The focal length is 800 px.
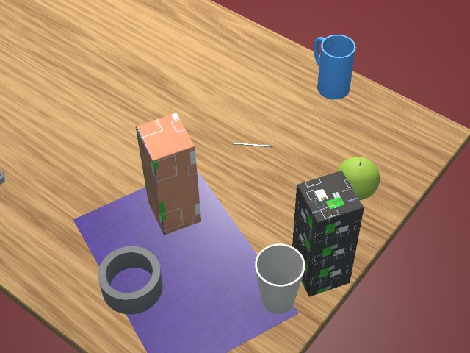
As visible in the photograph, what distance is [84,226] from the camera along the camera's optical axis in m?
1.40

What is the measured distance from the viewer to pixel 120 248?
1307 mm

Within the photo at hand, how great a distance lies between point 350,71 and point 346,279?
438mm

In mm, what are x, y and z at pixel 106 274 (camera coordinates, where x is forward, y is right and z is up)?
(1291, -208, -159)

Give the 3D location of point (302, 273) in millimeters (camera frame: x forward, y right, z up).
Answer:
(1204, 102, -147)

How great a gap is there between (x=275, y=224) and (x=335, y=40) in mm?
394

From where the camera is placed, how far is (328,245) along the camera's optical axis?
1195mm

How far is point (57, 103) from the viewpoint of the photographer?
5.188ft

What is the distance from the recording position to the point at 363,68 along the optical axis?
2660 mm

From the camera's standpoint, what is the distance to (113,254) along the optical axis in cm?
130.1

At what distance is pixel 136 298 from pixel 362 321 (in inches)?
38.54

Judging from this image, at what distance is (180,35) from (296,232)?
624mm

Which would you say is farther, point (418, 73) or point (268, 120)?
point (418, 73)

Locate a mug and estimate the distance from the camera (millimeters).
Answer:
(334, 67), 1507 millimeters

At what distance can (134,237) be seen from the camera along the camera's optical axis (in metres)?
1.38

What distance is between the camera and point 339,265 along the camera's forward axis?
125.6 centimetres

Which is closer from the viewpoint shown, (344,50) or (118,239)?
(118,239)
